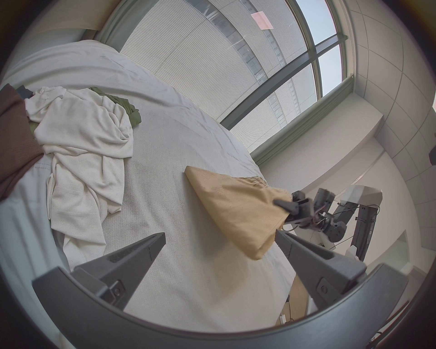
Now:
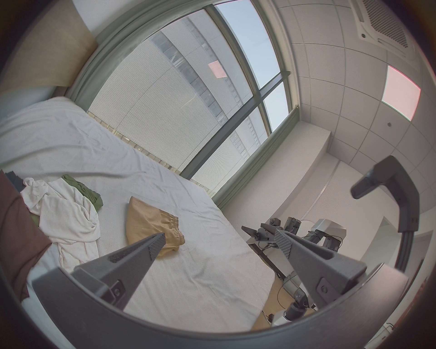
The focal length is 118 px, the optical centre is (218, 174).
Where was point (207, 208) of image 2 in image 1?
[248, 160]
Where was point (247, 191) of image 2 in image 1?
[285, 155]
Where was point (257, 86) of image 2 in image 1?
[313, 41]
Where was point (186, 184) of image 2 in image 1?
[227, 133]
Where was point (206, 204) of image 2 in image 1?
[246, 157]
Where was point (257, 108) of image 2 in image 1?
[310, 65]
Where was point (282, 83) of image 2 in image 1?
[338, 46]
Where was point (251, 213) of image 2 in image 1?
[285, 179]
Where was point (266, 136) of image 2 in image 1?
[315, 99]
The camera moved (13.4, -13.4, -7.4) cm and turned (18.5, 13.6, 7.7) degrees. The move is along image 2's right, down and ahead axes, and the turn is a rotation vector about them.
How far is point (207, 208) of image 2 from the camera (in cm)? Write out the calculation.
Match in image 1: (248, 160)
Lens distortion: small
Without the rotation = (248, 160) rotated by (-18.5, -13.6, -7.7) degrees = (220, 196)
Disparity in x = 220 - 207 = 13 px
Pixels from centre = 220 - 218 = 2 px
Depth = (focal length × move right - pixels from centre × move ahead) / disparity = (118 × 13.4 - 2 × (-7.4)) / 13 = (1581.2 - (-14.8)) / 13 = 1596 / 13 = 122.8 cm
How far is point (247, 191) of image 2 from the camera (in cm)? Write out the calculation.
Match in image 1: (285, 155)
Lens distortion: too large to triangulate
Depth ≈ 225.1 cm
